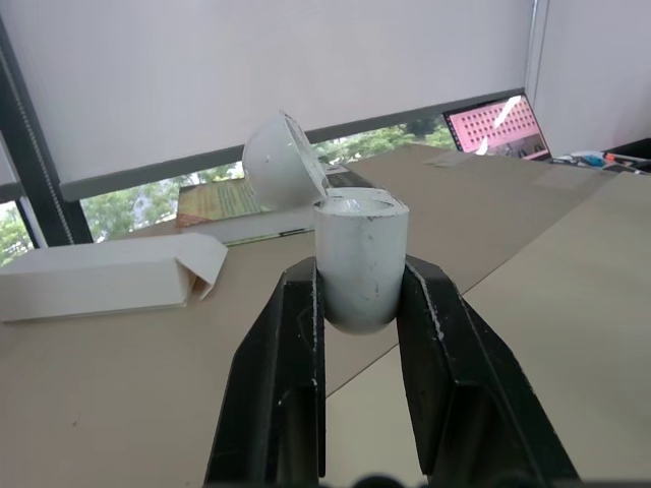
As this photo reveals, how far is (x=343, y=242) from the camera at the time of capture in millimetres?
80

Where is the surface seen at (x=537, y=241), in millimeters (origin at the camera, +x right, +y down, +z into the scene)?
(182, -4, 352)

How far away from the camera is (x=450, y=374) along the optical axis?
0.061m

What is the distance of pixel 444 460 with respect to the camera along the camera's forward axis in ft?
0.227

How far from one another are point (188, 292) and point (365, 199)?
266 mm

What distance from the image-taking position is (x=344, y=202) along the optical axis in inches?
3.35

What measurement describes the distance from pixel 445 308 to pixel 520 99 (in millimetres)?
1118

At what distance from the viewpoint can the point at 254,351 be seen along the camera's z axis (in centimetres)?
6.7

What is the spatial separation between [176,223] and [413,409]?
1.186ft

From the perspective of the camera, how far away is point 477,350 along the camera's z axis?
0.065 meters

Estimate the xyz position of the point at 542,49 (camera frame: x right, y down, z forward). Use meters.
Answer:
(0.550, -0.513, 1.028)

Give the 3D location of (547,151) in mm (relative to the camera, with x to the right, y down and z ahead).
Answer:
(543, -236, 995)

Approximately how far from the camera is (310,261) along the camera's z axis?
0.092 metres

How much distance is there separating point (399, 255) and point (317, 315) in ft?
0.073

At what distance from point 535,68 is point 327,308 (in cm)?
120.3

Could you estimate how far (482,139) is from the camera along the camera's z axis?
90.2 centimetres

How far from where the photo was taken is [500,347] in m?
0.067
